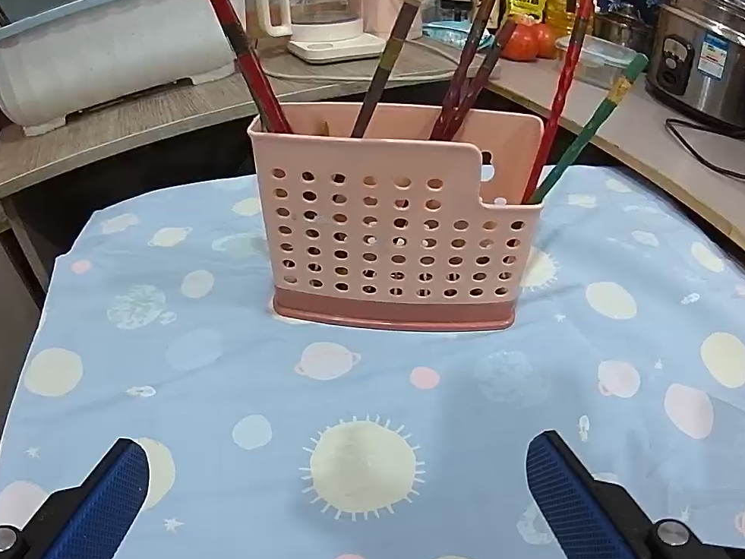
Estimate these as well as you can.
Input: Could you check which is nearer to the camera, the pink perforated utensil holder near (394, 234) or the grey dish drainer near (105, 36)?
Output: The pink perforated utensil holder
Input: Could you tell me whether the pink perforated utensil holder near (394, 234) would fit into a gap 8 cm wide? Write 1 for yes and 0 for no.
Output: 0
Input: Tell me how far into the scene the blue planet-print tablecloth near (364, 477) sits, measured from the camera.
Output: 25.5 cm
